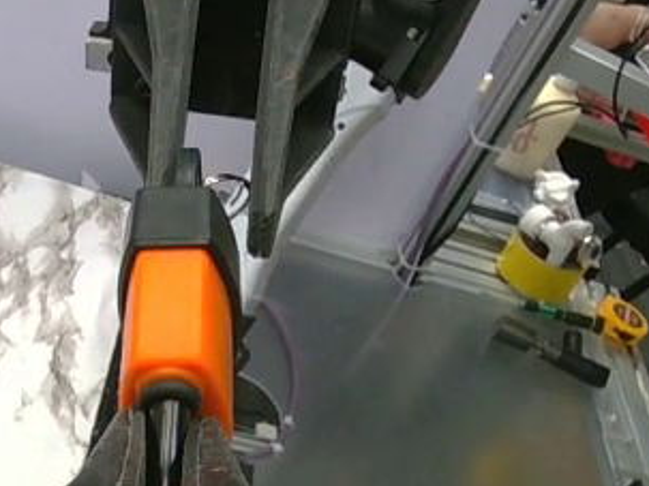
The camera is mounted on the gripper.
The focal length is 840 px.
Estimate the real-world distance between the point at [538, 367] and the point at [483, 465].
approx. 18.0 centimetres
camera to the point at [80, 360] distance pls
approx. 71.3 centimetres
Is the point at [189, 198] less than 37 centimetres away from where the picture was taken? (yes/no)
yes
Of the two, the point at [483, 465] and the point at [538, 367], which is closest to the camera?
the point at [483, 465]
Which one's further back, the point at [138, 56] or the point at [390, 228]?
the point at [390, 228]
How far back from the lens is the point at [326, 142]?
approx. 24.8 centimetres
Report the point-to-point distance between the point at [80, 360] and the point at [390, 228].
approx. 39.9 centimetres
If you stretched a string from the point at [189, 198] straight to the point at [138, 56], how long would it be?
approx. 8.9 centimetres
